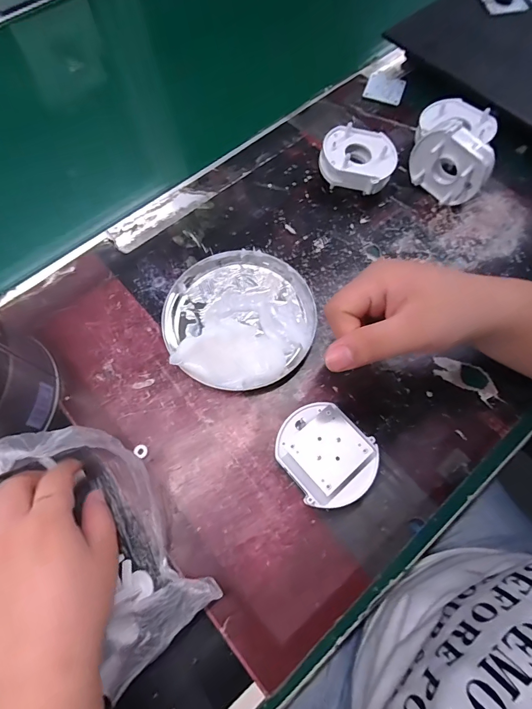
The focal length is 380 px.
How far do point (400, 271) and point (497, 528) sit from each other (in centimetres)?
38.4

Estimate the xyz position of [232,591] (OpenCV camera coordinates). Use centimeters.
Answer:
(-2.3, 16.4, 26.0)

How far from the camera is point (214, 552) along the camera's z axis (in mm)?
269

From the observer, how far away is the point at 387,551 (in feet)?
0.87

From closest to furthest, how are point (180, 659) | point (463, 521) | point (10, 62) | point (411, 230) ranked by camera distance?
point (180, 659) → point (411, 230) → point (463, 521) → point (10, 62)

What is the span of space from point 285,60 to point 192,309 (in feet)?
2.70

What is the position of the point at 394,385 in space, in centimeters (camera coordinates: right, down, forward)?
(10.6, 2.6, 31.0)

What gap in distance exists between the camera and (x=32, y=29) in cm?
55.4

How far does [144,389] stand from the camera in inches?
12.28

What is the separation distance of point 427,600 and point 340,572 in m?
0.14

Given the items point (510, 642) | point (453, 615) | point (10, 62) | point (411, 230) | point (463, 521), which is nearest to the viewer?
point (510, 642)

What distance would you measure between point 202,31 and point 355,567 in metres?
1.18

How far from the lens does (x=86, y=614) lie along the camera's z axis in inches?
7.87

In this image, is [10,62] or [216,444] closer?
[216,444]

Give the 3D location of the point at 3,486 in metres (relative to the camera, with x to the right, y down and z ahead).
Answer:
(-0.160, 0.081, 0.231)

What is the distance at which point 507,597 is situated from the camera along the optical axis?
0.25 meters

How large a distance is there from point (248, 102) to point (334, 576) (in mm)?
1062

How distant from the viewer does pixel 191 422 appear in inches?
11.91

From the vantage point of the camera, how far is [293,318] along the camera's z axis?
32.9 centimetres

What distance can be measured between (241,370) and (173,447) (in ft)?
0.26

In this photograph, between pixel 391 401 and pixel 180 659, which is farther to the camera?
pixel 391 401

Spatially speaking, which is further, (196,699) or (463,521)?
(463,521)

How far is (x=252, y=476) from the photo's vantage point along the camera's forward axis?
28.7 centimetres
